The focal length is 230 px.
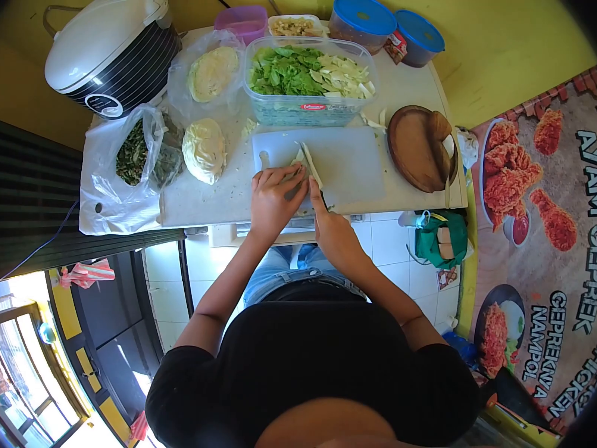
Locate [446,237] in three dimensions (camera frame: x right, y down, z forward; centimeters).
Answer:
(91.3, 8.6, 119.9)

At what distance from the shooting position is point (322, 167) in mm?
412

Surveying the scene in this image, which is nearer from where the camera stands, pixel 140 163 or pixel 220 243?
pixel 140 163

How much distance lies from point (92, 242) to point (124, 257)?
795 mm

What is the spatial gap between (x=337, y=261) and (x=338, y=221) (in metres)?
0.06

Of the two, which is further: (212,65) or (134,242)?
(134,242)

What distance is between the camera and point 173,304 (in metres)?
1.25

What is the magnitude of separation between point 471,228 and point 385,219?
28.80 inches

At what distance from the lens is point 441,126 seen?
0.39 m

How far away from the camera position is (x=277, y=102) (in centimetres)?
31.7

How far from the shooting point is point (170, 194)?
0.39 metres

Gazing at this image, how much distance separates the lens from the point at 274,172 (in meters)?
0.37

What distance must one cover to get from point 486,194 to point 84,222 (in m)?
1.96

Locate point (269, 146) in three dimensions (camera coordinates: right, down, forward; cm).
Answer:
(-5.3, -14.2, 40.3)

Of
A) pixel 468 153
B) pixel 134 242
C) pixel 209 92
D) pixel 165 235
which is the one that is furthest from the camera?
pixel 468 153

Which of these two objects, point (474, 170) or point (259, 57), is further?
point (474, 170)

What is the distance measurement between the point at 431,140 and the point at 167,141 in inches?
21.05

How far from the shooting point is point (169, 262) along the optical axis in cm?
125.5

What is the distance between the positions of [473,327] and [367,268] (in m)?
1.67

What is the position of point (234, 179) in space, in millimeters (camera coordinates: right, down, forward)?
(-117, -82, 402)

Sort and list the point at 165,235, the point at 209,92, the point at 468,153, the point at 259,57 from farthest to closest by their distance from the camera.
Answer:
1. the point at 468,153
2. the point at 165,235
3. the point at 209,92
4. the point at 259,57

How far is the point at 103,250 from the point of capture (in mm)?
553

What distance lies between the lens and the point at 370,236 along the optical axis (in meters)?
1.40
